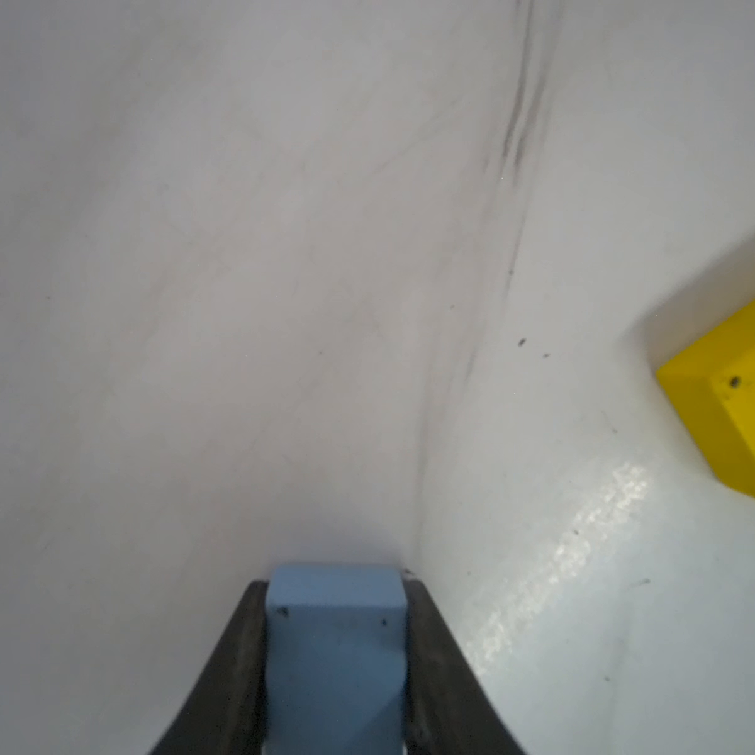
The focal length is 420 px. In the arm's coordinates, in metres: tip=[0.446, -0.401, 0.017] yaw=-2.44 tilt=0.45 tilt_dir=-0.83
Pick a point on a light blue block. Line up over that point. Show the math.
Light blue block: pixel (335, 609)
Going straight down, the gripper lands at: (336, 607)
Gap right in the picture ≈ 0.000 m
Gap up in the picture ≈ 0.006 m
Picture right, in the arm's axes = (cos(yaw), sin(yaw)) = (cos(-2.44), sin(-2.44)) = (-0.764, -0.645)
Picture up, in the arm's axes = (-sin(yaw), cos(yaw)) = (0.645, -0.764)
Move = gap right × picture right + gap up × picture up = 0.000 × (-0.764, -0.645) + 0.006 × (0.645, -0.764) = (0.004, -0.005) m
Goal = tip + move = (0.446, -0.401) + (0.004, -0.005) = (0.450, -0.406) m
Length of the move = √(0.004² + (-0.005)²) = 0.006 m
Lined up already (within 0.02 m)? 0.006 < 0.02, so yes
